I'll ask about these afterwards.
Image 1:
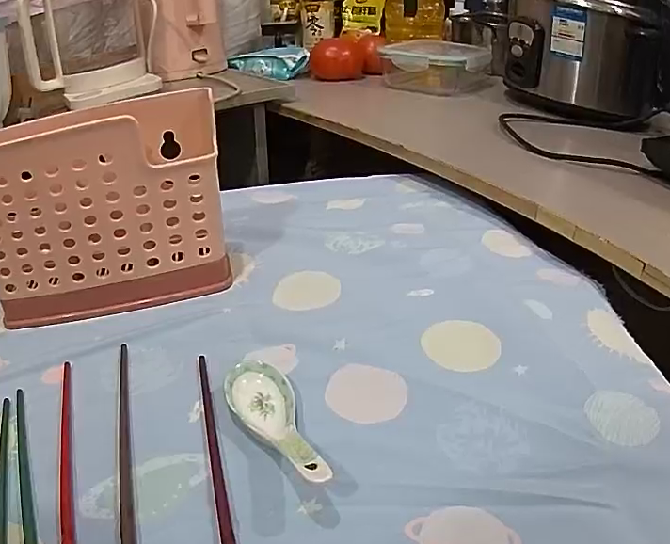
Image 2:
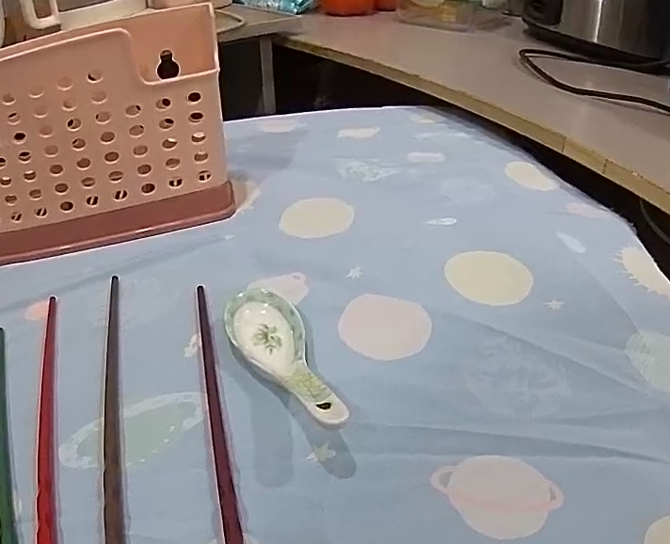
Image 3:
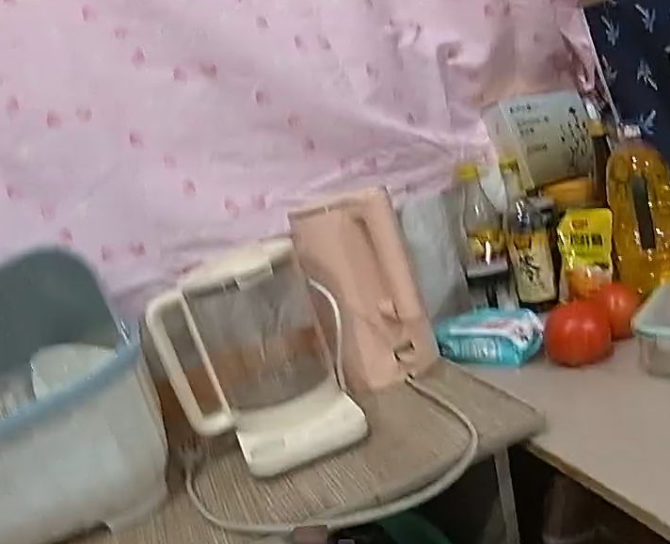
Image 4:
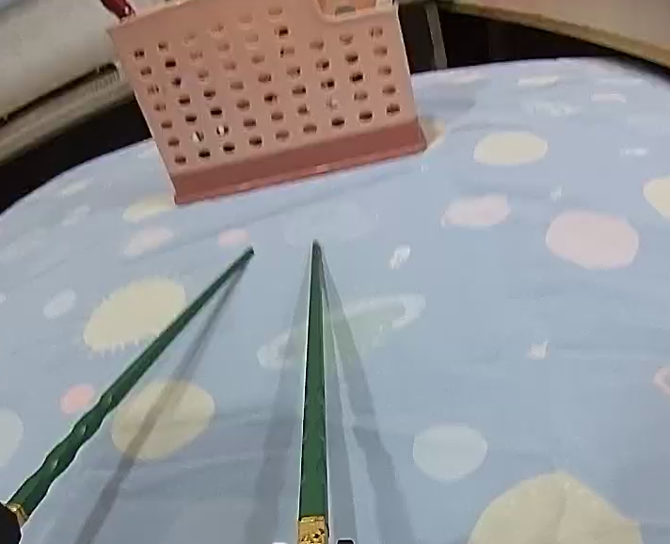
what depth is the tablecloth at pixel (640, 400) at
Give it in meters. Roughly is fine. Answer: Roughly 0.18 m
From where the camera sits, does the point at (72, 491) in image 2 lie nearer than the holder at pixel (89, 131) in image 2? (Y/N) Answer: Y
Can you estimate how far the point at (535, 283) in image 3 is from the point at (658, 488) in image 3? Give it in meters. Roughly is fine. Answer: Roughly 0.48 m
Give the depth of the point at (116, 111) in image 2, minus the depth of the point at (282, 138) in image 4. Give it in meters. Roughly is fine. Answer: -0.05 m
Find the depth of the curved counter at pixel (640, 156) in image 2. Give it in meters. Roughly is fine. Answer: Roughly 0.44 m
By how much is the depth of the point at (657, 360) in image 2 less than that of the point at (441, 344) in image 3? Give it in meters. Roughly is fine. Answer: 0.54 m
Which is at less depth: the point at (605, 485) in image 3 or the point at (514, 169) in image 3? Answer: The point at (605, 485) in image 3
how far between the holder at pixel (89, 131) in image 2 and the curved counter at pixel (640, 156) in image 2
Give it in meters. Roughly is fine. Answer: Roughly 0.42 m
